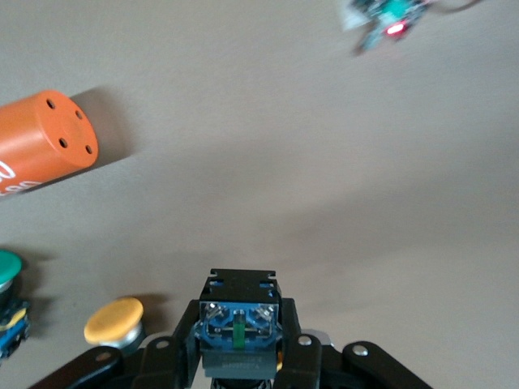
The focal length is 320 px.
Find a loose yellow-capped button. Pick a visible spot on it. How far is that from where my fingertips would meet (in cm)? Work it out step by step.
Where the fingertips would meet: pixel (242, 316), depth ~ 16.4 cm
Loose yellow-capped button: pixel (114, 322), depth ~ 21.2 cm
Ahead = object depth - fingertip depth = 21.2 - 16.4 = 4.8 cm
Right of the fingertips ~ -9.0 cm
Down from the fingertips ~ 2.2 cm
Total distance = sqrt(ahead**2 + right**2 + down**2) = sqrt(4.8**2 + (-9.0)**2 + 2.2**2) = 10.4 cm
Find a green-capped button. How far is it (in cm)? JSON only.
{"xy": [8, 275], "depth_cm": 20.8}
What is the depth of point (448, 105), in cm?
19.0
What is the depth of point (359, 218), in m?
0.212
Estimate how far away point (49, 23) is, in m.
0.180
